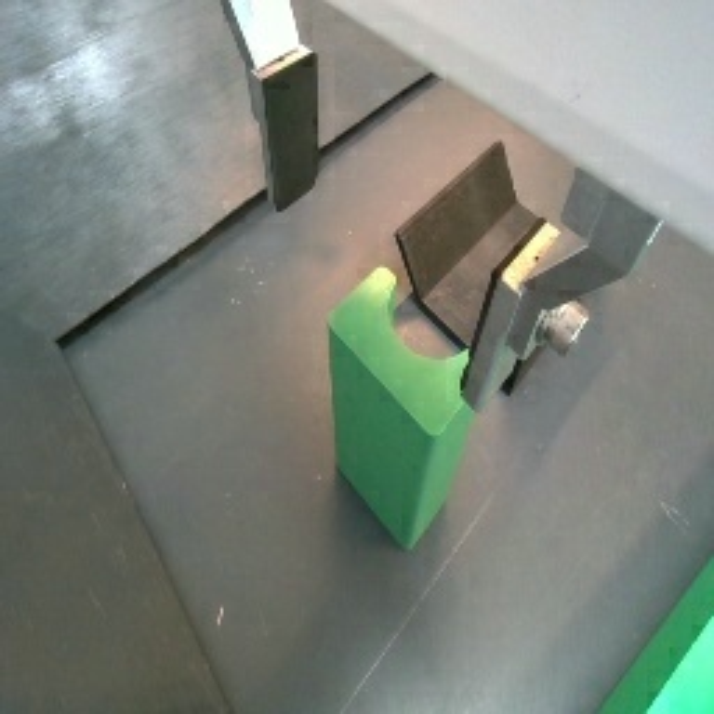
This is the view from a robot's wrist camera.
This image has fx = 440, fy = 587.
<question>What's the camera depth reading for pixel <110, 623>?
A: 306 mm B: 489 mm C: 191 mm</question>
<answer>C: 191 mm</answer>
<question>What's the camera depth reading for pixel <121, 358>?
A: 297 mm B: 445 mm</question>
<answer>A: 297 mm</answer>
<question>What's the camera depth reading for pixel <90, 561>?
A: 64 mm B: 204 mm C: 94 mm D: 139 mm</question>
<answer>B: 204 mm</answer>
<question>What's the camera depth reading for pixel <218, 570>?
A: 511 mm B: 236 mm</question>
<answer>B: 236 mm</answer>
<question>What's the camera depth reading for pixel <656, 469>?
A: 135 mm B: 260 mm</question>
<answer>B: 260 mm</answer>
<question>What's the camera depth reading for pixel <207, 614>?
A: 226 mm B: 496 mm</question>
<answer>A: 226 mm</answer>
<question>What depth does the camera see pixel <559, 517> at?
A: 975 mm B: 248 mm C: 492 mm D: 125 mm</question>
<answer>B: 248 mm</answer>
<question>If you measured straight from pixel <656, 469> to pixel <218, 570> with a ruler, what would you get?
A: 129 mm B: 259 mm</question>
<answer>B: 259 mm</answer>
